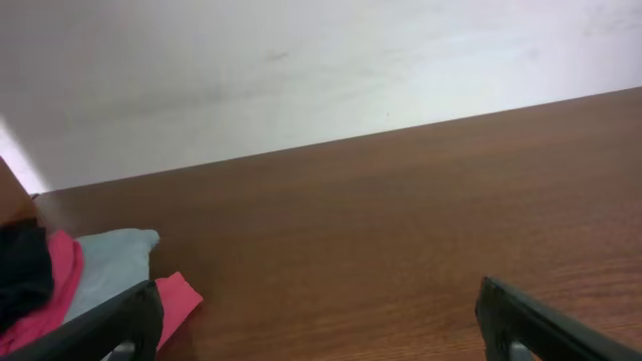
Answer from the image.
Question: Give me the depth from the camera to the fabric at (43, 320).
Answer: About 28.9 centimeters

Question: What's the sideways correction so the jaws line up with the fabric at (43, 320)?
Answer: Left: 24.9 centimeters

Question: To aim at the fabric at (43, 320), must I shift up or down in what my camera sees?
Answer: Down

